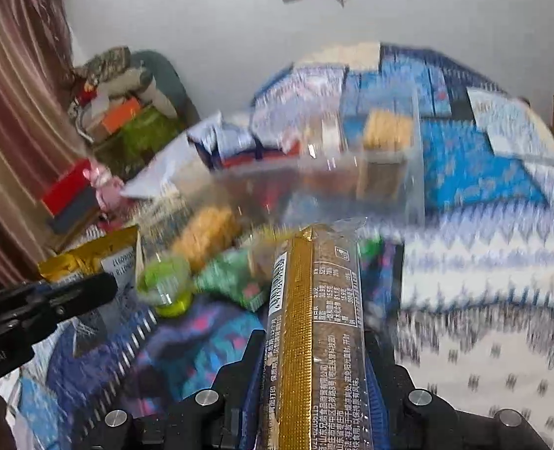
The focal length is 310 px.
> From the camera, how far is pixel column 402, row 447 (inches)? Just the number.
2.1
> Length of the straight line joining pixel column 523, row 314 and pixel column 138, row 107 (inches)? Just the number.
72.0
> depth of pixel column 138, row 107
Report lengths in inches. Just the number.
60.0
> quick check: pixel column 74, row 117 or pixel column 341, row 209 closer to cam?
pixel column 341, row 209
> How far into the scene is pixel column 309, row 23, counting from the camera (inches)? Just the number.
47.4
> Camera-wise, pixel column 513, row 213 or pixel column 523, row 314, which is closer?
pixel column 523, row 314
